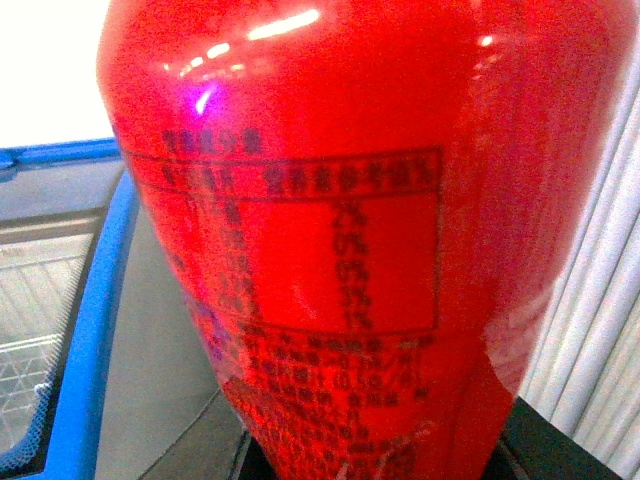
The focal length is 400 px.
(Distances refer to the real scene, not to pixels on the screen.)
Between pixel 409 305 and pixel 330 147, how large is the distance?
22 mm

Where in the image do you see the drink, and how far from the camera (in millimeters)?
(300, 230), 48 millimeters

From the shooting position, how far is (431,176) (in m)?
0.046

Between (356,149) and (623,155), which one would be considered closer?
(356,149)

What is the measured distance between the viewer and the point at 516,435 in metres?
0.066

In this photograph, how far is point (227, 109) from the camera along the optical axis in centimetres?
4.7

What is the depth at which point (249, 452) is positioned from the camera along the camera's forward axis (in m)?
0.065

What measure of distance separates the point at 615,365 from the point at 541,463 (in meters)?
0.518

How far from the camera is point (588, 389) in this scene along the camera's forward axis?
50.3 centimetres

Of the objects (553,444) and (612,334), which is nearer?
(553,444)

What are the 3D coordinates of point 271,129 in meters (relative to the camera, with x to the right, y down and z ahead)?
(-0.006, -0.013, 0.046)

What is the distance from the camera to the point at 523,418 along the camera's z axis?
70 millimetres

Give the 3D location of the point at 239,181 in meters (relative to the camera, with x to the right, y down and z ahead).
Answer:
(-0.010, -0.008, 0.049)

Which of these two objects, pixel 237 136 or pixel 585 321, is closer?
pixel 237 136

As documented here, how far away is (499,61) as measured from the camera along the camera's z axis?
43 millimetres

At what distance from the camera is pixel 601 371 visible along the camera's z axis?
480mm

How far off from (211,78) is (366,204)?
0.023m

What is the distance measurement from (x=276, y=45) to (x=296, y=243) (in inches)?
0.89
